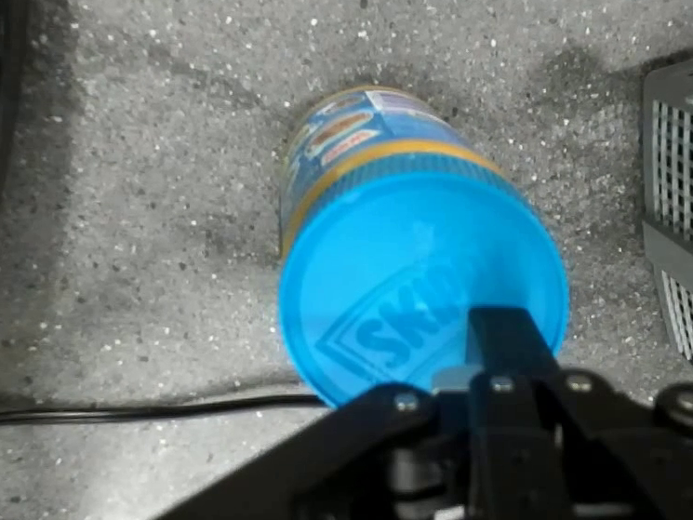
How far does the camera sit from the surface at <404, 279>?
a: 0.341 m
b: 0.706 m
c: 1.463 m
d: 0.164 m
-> d
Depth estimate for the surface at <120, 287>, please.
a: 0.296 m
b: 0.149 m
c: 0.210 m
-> a
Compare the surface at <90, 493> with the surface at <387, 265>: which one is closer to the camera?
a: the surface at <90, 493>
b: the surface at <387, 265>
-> b
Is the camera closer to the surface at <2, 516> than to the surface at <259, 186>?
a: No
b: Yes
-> a
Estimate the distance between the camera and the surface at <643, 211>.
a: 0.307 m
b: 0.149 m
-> a
